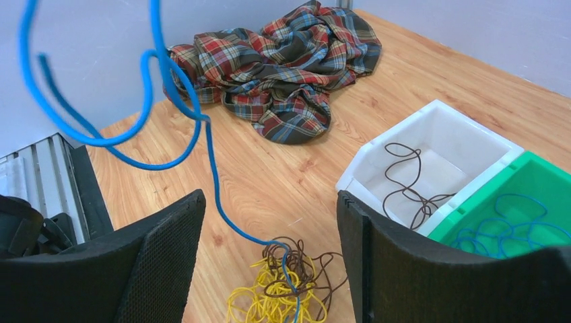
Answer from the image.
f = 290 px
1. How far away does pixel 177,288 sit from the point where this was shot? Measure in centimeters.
11.0
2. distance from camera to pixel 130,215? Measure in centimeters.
42.2
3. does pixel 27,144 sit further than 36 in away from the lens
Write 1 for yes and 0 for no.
0
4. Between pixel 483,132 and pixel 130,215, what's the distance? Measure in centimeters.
48.8
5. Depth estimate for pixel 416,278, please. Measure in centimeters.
6.2
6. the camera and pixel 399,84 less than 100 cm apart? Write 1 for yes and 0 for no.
1
